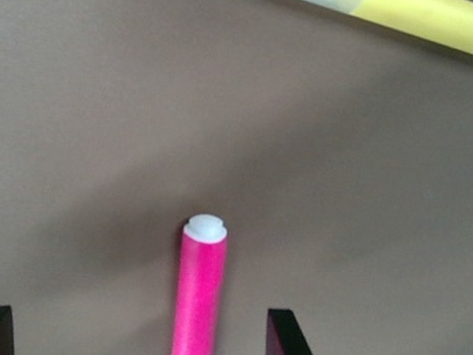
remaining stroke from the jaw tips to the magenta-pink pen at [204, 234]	2 cm.
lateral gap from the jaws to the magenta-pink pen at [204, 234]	2 cm right.
